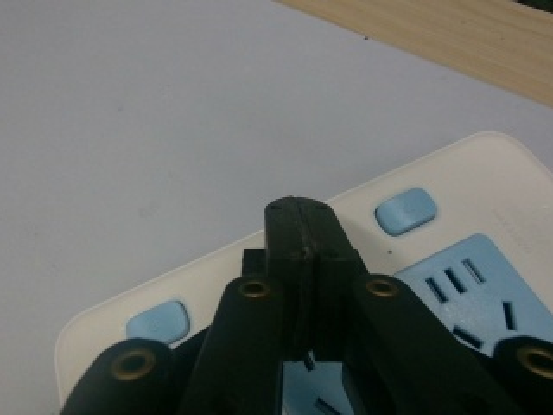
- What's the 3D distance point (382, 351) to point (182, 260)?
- 10.7 cm
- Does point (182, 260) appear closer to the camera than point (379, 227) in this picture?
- nope
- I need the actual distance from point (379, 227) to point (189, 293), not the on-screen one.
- 6.2 cm
